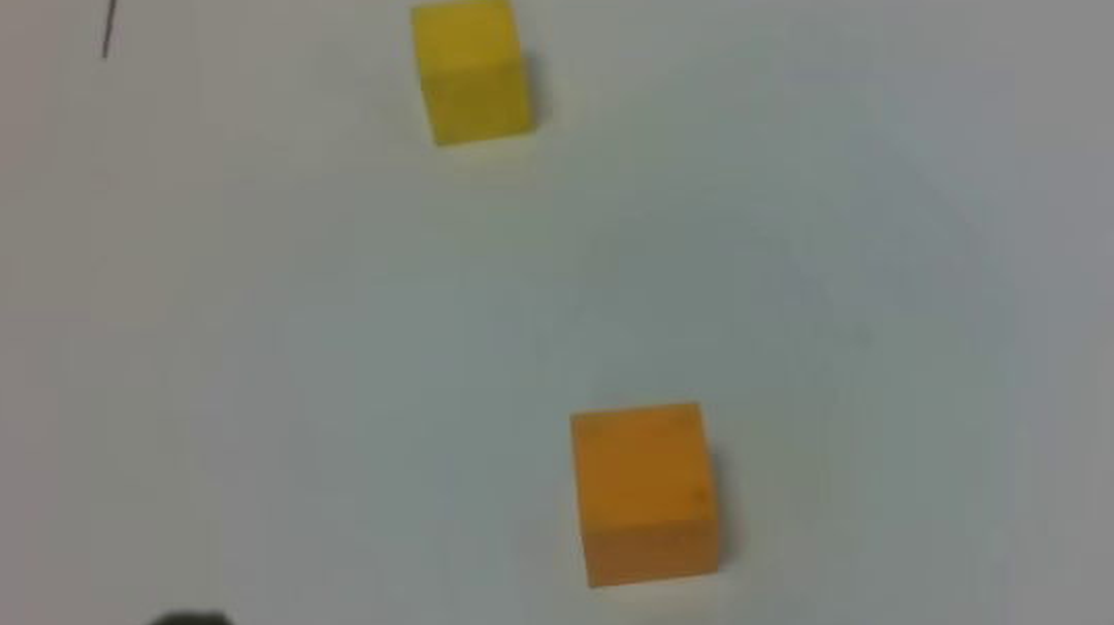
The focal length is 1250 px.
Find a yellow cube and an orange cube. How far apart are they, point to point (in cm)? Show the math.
Yellow cube: pixel (471, 67), depth ≈ 46.8 cm
Orange cube: pixel (646, 491), depth ≈ 35.9 cm
Offset in the image plane ≈ 16.0 cm
Depth offset = 46.8 − 35.9 = 10.9 cm
Distance = √(offset in the image plane² + depth offset²) = √(16.0² + 10.9²) = 19.4 cm
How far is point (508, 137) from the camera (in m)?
0.50
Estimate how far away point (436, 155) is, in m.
0.49
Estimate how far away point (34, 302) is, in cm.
45.0
